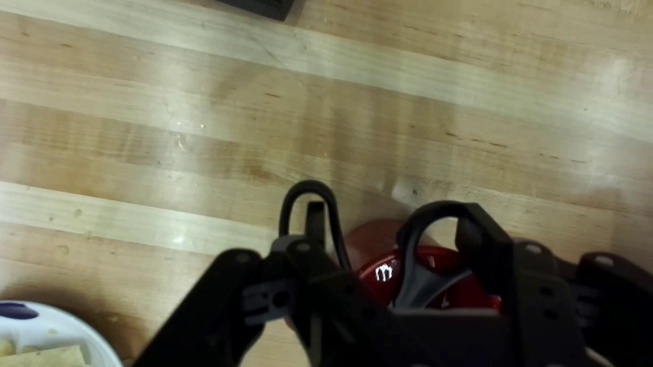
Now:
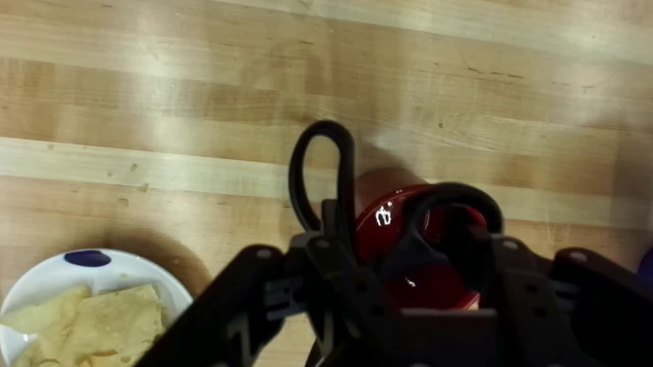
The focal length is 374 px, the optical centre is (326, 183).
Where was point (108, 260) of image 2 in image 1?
[35, 314]
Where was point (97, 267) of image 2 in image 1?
[24, 320]
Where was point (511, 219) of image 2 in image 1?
hidden
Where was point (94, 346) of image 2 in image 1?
out of view
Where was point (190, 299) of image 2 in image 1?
[119, 366]
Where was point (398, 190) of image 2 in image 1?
moved
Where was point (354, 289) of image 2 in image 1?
on the gripper
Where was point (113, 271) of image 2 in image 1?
[41, 326]
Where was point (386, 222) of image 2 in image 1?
moved
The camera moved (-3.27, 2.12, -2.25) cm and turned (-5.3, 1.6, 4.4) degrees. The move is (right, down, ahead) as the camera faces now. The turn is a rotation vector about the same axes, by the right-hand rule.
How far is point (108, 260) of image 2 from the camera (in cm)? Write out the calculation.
In image 1: (35, 314)
Lens distortion: small
Corrected for the turn = (35, 314) rotated by (5.3, -1.6, -4.4) degrees = (37, 301)
Shift in x = 37 - 108 = -71 px
Pixels from centre = 37 - 326 = -289 px
Depth = (focal length × move right - pixels from centre × move ahead) / shift = (374 × (-3.27) - (-289) × (-2.25)) / (-71) = (-1222.98 - 650.25) / (-71) = -1873.23 / (-71) = 26.4 cm
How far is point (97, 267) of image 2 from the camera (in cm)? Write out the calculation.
In image 1: (24, 320)
Lens distortion: small
Corrected for the turn = (24, 320) rotated by (5.3, -1.6, -4.4) degrees = (27, 307)
Shift in x = 27 - 97 = -70 px
Pixels from centre = 27 - 326 = -299 px
Depth = (focal length × move right - pixels from centre × move ahead) / shift = (374 × (-3.27) - (-299) × (-2.25)) / (-70) = (-1222.98 - 672.75) / (-70) = -1895.73 / (-70) = 27.1 cm
